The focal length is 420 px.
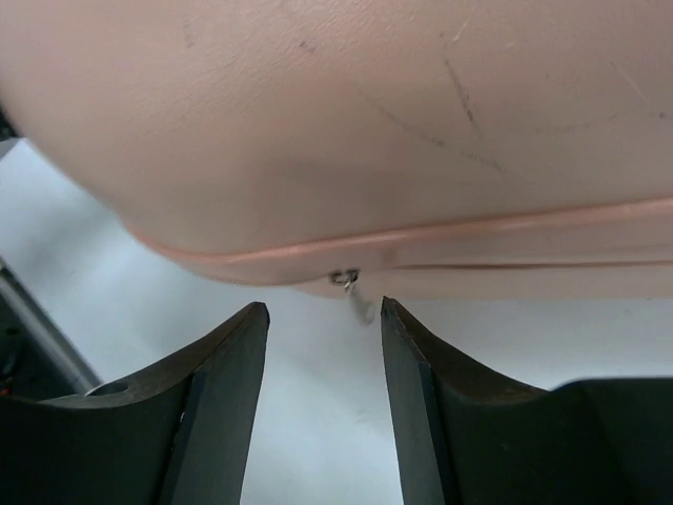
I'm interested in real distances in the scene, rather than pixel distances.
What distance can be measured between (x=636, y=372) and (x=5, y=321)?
47.7cm

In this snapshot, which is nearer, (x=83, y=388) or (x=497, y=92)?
(x=497, y=92)

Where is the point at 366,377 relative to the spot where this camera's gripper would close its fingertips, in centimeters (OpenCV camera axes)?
(2.2, 5.4, 10.0)

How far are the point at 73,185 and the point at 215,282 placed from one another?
0.804 feet

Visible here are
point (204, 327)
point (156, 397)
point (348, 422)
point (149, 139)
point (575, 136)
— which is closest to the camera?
point (156, 397)

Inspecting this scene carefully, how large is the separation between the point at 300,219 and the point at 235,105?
0.128ft

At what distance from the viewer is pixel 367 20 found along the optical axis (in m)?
0.078

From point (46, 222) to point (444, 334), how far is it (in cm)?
41.4

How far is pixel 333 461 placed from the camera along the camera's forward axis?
23.4 cm

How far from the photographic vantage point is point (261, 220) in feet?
0.416

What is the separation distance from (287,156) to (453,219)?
0.160 feet

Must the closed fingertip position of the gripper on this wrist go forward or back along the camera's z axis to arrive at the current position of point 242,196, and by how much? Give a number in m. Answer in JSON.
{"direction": "back", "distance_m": 0.031}

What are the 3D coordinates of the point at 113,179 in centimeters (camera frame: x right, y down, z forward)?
(-6.7, -2.3, 12.3)

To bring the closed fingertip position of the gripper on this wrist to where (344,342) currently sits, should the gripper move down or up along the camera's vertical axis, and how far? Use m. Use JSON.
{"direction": "down", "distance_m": 0.036}

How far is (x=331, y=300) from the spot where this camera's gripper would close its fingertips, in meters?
0.131

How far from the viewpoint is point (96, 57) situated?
9.5 centimetres

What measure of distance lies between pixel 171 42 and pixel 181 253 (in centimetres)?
7.8

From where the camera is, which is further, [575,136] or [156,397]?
[575,136]

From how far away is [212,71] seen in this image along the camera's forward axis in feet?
0.300

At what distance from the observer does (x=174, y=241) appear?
14.4 centimetres

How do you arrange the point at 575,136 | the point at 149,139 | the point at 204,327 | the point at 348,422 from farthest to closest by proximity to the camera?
the point at 204,327 > the point at 348,422 > the point at 149,139 > the point at 575,136

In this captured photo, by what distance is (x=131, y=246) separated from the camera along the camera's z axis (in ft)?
1.205

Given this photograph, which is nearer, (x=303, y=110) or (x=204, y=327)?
(x=303, y=110)

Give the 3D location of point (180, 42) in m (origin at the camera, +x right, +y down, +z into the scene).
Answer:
(-0.034, -0.046, 0.089)

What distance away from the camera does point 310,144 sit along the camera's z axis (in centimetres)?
10.1

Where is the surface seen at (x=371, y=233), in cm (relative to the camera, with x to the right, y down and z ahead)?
(1.0, -0.7, 12.6)

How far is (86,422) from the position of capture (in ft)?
0.148
